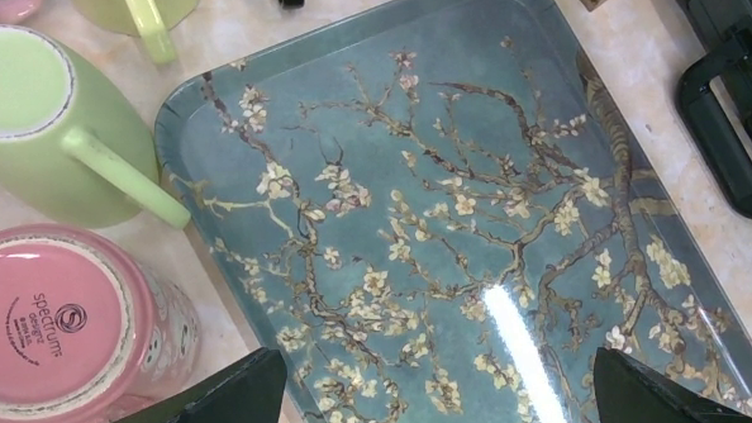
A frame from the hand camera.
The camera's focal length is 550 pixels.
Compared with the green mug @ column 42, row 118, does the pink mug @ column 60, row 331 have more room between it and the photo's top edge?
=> yes
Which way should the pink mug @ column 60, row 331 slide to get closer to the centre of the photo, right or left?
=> right
